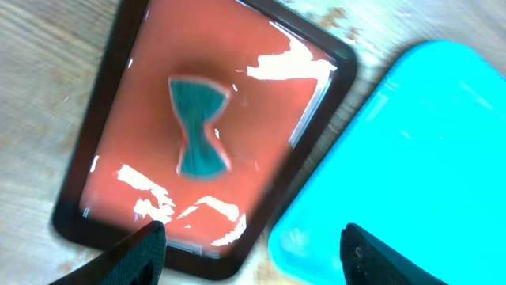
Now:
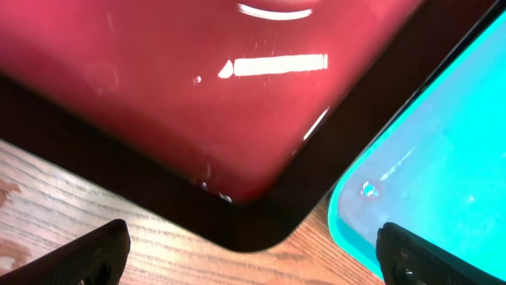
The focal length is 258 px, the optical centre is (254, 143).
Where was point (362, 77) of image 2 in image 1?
[268, 183]
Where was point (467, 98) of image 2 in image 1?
[345, 176]
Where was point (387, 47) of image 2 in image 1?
[278, 167]
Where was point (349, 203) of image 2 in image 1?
[286, 243]
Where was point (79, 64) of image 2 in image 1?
[129, 209]
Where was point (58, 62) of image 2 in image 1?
[121, 211]
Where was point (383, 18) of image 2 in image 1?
[271, 155]
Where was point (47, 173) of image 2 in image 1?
hidden
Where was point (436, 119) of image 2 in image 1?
[328, 191]
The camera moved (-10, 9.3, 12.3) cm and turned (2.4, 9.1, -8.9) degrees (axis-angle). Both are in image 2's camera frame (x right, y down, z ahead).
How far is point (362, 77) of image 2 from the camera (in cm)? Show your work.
Same point in image 1: (268, 183)
Lens distortion: small
Corrected for the turn = (268, 183) rotated by (-2.4, -9.1, 8.9) degrees = (220, 193)
Disparity in x = 220 - 362 = -142 px
Pixels from centre = 220 - 254 = -34 px
Depth = (focal length * move right - pixels from centre * move ahead) / disparity = (258 * (-10) - (-34) * 12.3) / (-142) = (-2580 - (-418.2)) / (-142) = -2161.8 / (-142) = 15.2 cm
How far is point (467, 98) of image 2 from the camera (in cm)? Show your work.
Same point in image 1: (345, 176)
Lens distortion: small
Corrected for the turn = (345, 176) rotated by (-2.4, -9.1, 8.9) degrees = (295, 196)
Disparity in x = 295 - 467 = -172 px
Pixels from centre = 295 - 254 = 41 px
Depth = (focal length * move right - pixels from centre * move ahead) / disparity = (258 * (-10) - 41 * 12.3) / (-172) = (-2580 - 504.3) / (-172) = -3084.3 / (-172) = 17.9 cm
